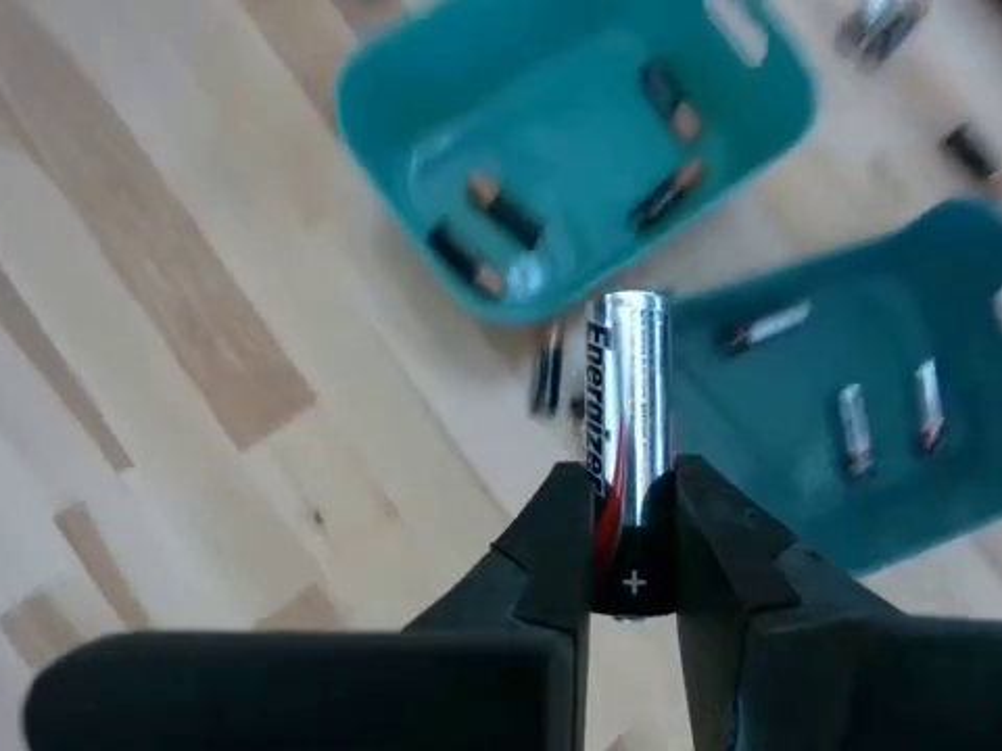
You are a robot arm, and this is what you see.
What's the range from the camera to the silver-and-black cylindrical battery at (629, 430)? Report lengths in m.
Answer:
0.098 m
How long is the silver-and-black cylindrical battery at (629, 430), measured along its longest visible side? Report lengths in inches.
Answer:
1.8 in
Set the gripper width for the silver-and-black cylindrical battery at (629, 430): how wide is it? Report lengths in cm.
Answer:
1.3 cm
